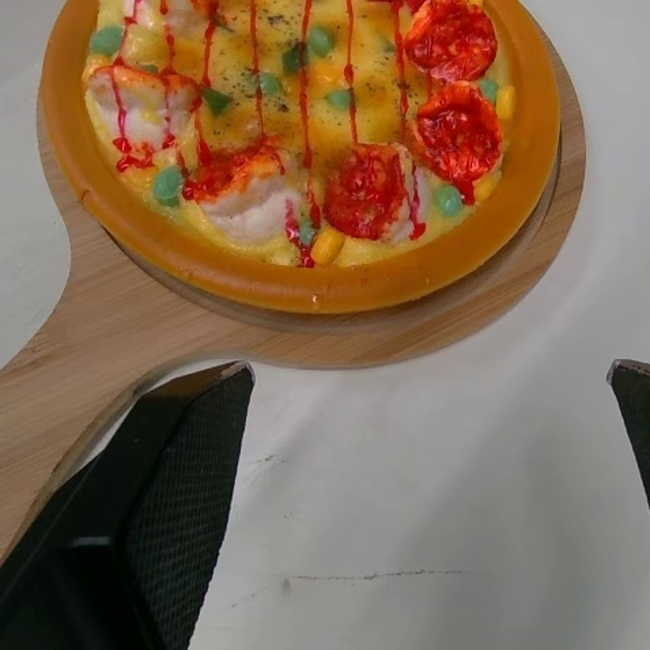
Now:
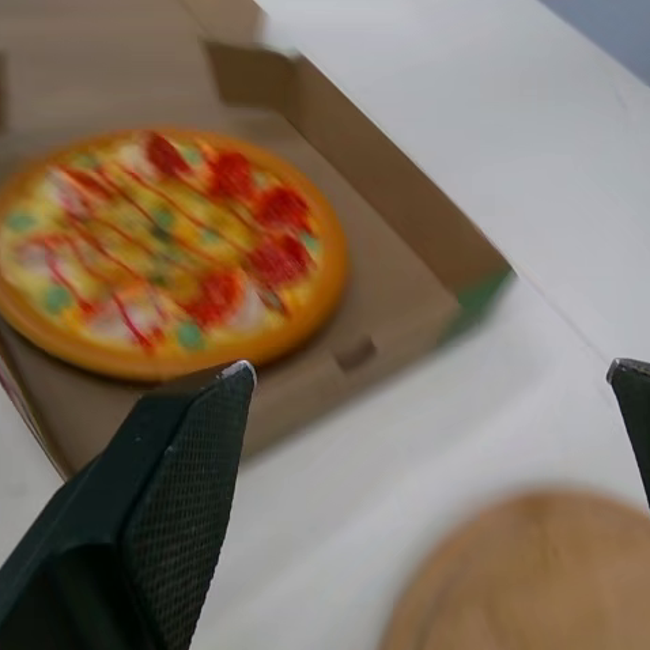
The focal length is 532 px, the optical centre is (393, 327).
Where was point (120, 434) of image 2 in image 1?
on the gripper
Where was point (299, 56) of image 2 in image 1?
out of view
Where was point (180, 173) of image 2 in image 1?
out of view
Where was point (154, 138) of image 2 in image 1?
out of view
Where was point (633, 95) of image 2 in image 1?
out of view
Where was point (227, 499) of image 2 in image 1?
on the gripper
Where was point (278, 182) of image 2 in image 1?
out of view
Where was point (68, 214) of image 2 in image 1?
out of view
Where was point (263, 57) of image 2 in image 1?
out of view
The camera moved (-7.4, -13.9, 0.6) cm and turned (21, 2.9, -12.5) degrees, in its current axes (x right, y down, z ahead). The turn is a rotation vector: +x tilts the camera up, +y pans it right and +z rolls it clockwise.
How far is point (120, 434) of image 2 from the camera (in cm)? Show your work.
Match in image 1: it moves with the camera, so can't triangulate
Depth by eye: about 6.9 cm
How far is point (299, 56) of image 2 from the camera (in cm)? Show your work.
Match in image 1: out of view, so can't triangulate
Depth by eye: about 35.3 cm
